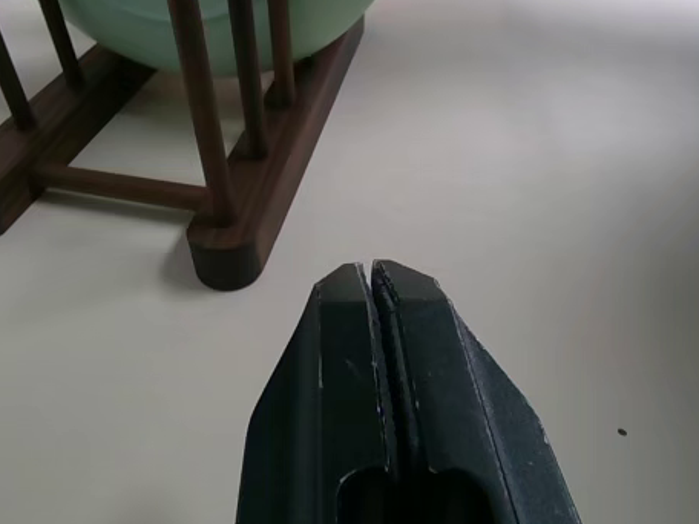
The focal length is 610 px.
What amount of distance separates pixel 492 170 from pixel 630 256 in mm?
64

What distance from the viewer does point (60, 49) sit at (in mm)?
261

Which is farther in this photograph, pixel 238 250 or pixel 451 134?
pixel 451 134

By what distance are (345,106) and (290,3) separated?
0.064m

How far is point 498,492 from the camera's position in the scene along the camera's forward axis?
0.060m

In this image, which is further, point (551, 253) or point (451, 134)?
point (451, 134)

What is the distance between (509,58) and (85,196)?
0.227m

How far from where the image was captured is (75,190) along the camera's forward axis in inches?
9.19

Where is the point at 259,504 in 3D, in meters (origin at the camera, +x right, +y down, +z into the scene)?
(-0.009, 0.024, 0.060)

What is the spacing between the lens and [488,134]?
271 millimetres

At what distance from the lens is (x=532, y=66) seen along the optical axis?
0.318 metres

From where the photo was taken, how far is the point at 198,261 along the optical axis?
0.201 metres

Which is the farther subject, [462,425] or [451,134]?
[451,134]

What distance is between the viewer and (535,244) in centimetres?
22.1

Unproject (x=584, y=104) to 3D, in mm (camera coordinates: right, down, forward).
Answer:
(112, -75, 291)

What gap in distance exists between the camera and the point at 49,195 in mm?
239

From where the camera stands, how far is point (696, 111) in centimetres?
29.1

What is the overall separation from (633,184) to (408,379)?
0.214 meters

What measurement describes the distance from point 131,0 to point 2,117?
9.0 centimetres

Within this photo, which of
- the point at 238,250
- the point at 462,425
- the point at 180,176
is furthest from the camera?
the point at 180,176

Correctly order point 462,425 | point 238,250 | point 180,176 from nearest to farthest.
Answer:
point 462,425
point 238,250
point 180,176

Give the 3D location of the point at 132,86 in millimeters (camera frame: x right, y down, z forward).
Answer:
(-110, -89, 295)
